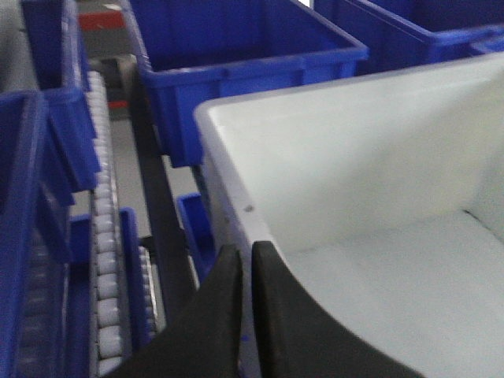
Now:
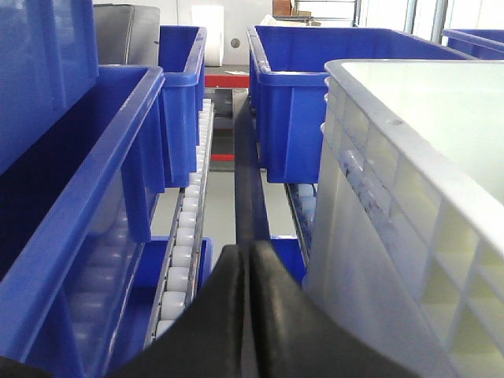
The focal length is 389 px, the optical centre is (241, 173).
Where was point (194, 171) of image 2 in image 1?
[99, 169]
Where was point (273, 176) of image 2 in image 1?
[175, 161]
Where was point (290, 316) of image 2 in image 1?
on the gripper
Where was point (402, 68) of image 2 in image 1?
[260, 105]
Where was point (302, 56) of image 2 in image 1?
[183, 17]
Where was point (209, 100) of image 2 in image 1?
[96, 72]
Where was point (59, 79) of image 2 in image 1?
out of view
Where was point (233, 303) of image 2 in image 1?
on the gripper
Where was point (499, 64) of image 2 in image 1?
[334, 88]
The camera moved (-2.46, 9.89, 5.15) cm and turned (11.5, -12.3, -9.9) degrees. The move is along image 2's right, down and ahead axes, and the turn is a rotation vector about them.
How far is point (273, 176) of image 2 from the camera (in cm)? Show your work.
In image 1: (175, 161)
Lens distortion: small
Corrected for the turn = (175, 161) rotated by (-11.5, 12.3, 9.9) degrees = (255, 235)
Disparity in y = 235 − 176 = 59 px
Pixels from centre = 235 − 173 = 62 px
Depth = (focal length × move down − pixels from centre × move ahead) ÷ disparity = (389 × 9.89 − 62 × 5.15) ÷ 59 = (3847.21 − 319.3) ÷ 59 = 3527.91 ÷ 59 = 59.8 cm
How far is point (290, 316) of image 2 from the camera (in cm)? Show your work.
In image 1: it moves with the camera, so can't triangulate
Depth by eye ≈ 8.0 cm
